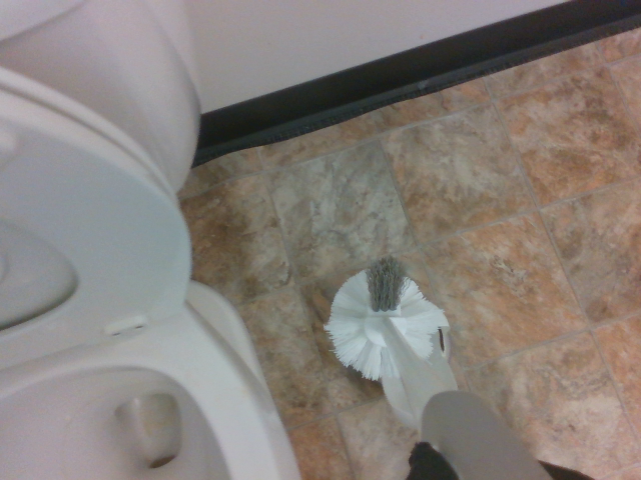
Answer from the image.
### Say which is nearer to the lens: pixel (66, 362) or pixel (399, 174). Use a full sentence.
Comparing pixel (66, 362) with pixel (399, 174), the nearer to the camera is pixel (66, 362).

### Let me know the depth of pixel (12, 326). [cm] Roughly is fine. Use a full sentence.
In this image, the depth of pixel (12, 326) is roughly 47 centimetres.

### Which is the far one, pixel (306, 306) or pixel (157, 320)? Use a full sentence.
From the camera's viewpoint, the farther of pixel (306, 306) and pixel (157, 320) is pixel (306, 306).

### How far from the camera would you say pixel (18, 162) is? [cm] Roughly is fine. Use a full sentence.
From the viewpoint of this photo, pixel (18, 162) is 30 centimetres away.

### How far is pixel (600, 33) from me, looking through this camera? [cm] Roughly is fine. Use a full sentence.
The camera sees pixel (600, 33) at a depth of 104 centimetres.

